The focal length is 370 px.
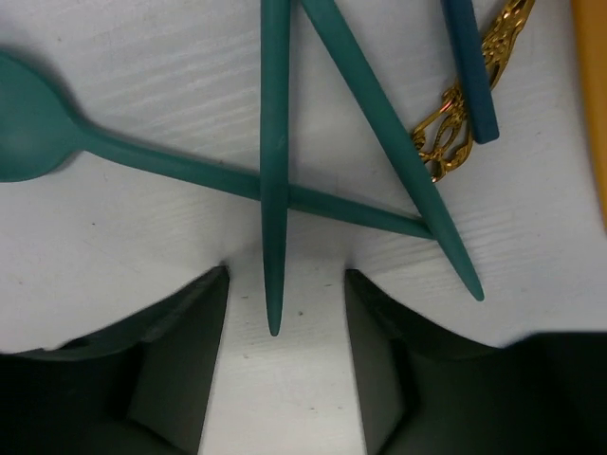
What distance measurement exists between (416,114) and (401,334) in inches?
2.68

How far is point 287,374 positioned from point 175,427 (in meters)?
0.10

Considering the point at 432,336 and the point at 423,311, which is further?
the point at 423,311

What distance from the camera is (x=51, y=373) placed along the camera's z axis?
1.81 inches

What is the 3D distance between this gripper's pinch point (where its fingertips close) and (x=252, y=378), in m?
0.07

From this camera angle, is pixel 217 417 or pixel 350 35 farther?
pixel 217 417

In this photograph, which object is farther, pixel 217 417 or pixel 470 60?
pixel 217 417

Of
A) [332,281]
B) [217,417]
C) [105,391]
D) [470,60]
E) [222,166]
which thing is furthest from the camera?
[217,417]

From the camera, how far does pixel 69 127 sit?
0.11 metres

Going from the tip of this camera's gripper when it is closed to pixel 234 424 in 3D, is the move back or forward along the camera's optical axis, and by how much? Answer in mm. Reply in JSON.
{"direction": "forward", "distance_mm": 61}

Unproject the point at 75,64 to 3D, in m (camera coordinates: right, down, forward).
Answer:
(-0.065, -0.049, 0.106)

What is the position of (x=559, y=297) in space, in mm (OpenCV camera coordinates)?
(109, 27, 154)

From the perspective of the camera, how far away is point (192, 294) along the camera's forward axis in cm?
11.1

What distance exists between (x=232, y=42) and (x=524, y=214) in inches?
4.47

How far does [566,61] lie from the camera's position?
0.341ft

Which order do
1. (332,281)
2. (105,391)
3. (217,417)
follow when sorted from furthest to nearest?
1. (217,417)
2. (332,281)
3. (105,391)

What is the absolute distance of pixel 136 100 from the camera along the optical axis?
0.365ft

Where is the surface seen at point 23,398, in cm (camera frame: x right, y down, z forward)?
(-3.5, 2.1, 4.6)

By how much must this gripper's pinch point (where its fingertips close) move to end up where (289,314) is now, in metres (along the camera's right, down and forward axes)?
(0.001, 0.018, 0.011)

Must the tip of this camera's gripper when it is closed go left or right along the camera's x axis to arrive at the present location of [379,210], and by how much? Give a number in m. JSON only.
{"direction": "right", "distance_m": 0.034}

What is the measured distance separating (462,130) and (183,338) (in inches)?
4.03

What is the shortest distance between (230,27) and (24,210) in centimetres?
10.0

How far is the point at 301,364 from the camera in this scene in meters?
0.18

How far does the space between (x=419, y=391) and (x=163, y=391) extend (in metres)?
0.06

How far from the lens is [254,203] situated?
0.13 m

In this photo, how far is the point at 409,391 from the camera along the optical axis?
64mm

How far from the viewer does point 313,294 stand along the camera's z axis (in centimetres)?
15.4
